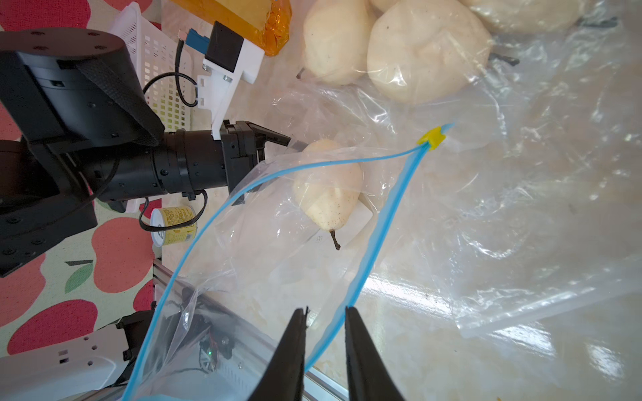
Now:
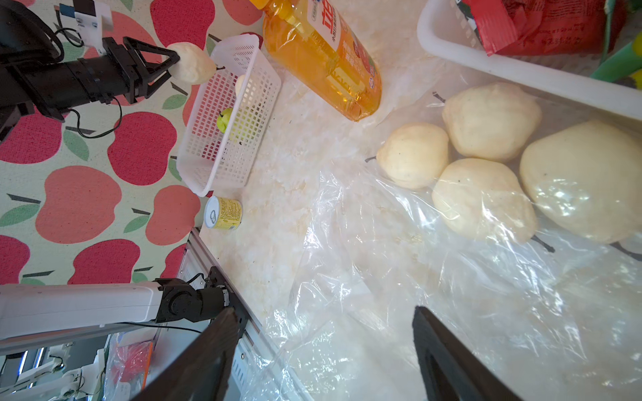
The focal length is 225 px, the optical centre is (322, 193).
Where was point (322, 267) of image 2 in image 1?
[289, 228]
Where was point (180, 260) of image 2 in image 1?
[152, 300]
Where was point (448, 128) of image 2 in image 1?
out of view
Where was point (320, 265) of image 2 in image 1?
[286, 227]
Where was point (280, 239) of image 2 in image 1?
[240, 222]
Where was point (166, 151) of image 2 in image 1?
hidden
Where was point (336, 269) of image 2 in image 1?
[303, 222]
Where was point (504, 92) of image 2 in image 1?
out of view
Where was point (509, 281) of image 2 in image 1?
[482, 135]
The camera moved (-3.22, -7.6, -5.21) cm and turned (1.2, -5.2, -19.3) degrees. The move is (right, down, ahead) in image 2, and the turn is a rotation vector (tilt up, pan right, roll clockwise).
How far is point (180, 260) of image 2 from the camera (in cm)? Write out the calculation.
Same point in image 1: (152, 300)
Lens distortion: small, but non-square pixels can throw off triangulation
Depth ≈ 75.8 cm
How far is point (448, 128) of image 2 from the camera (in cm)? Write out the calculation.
Same point in image 1: out of view, so can't triangulate
Depth ≈ 24.2 cm
